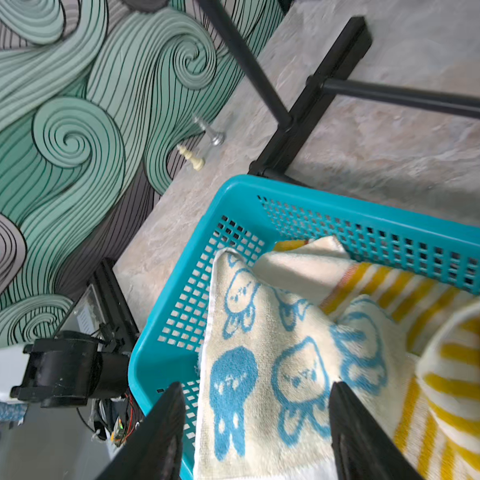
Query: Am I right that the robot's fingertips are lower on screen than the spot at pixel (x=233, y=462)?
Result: No.
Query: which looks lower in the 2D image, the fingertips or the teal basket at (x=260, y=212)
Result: In the 2D image, the fingertips appear lower than the teal basket at (x=260, y=212).
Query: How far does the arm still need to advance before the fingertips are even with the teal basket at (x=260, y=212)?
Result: About 27.9 cm, forward only.
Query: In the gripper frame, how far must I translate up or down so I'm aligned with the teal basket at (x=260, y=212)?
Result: You'd move 4.3 cm down.
